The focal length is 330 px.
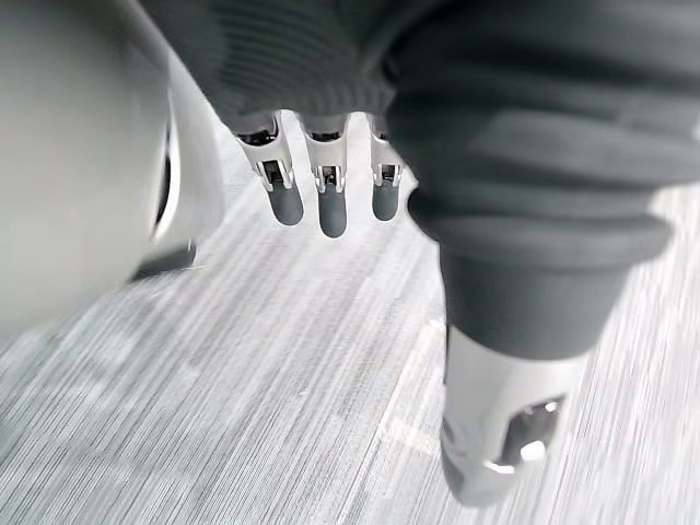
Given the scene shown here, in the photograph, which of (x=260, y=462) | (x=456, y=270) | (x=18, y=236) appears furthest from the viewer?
(x=260, y=462)

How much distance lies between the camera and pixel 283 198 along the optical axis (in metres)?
0.175

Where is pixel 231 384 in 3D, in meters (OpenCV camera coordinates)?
(-0.225, 0.191, 0.560)

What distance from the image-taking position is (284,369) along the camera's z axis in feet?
1.990

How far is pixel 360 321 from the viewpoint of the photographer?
27.14 inches

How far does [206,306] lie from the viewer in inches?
21.43

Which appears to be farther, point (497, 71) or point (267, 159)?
point (267, 159)

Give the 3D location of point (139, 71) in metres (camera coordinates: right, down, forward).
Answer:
(-0.098, -0.089, 0.142)

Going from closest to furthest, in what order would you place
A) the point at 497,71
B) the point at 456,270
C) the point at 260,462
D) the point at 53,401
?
1. the point at 497,71
2. the point at 456,270
3. the point at 53,401
4. the point at 260,462

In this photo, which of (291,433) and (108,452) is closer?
(108,452)

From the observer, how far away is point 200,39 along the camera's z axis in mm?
60

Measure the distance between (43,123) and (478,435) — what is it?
170 mm

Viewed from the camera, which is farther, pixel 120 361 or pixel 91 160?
pixel 120 361

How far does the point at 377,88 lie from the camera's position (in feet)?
0.215

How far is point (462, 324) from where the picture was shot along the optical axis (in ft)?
0.225

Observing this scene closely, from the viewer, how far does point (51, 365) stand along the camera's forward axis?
441mm

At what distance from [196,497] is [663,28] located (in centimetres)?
69.5

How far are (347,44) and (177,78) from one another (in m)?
0.180

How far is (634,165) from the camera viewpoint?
0.045 m

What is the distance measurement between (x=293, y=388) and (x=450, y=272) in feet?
1.984

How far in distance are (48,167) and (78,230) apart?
31 millimetres

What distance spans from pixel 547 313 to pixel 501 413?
31 mm

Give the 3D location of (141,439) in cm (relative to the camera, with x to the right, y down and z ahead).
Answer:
(-33.4, 25.1, 49.2)
